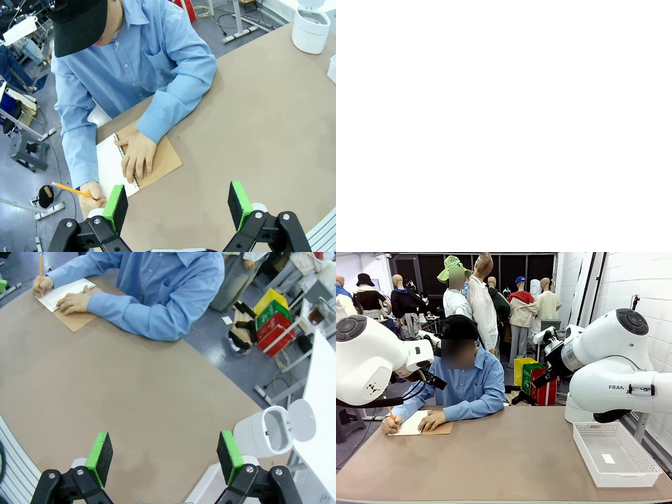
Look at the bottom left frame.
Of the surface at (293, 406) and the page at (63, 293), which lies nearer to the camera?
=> the surface at (293, 406)
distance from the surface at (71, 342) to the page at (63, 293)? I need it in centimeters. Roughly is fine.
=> about 24 cm
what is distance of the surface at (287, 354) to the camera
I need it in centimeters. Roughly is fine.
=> about 240 cm
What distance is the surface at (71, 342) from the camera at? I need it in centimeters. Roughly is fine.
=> about 53 cm
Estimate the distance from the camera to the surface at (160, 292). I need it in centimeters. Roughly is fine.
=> about 63 cm
